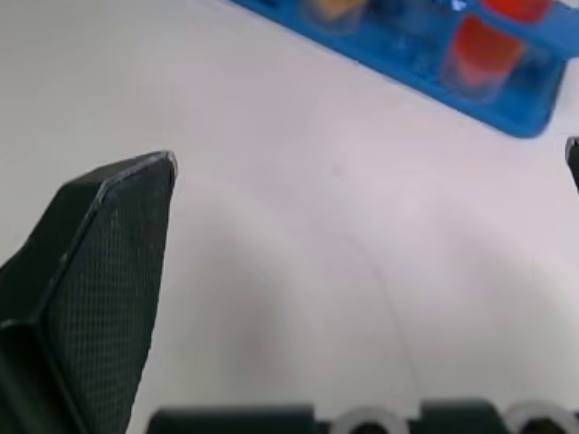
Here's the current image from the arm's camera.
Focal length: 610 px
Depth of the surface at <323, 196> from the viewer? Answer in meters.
~0.202 m.
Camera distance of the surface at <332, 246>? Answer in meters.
~0.190 m.
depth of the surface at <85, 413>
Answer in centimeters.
~7.1 cm.
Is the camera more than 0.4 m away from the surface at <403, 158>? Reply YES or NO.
NO.
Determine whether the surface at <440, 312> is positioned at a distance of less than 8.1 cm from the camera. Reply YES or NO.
NO.
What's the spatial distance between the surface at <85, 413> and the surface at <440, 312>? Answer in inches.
~5.1 in.
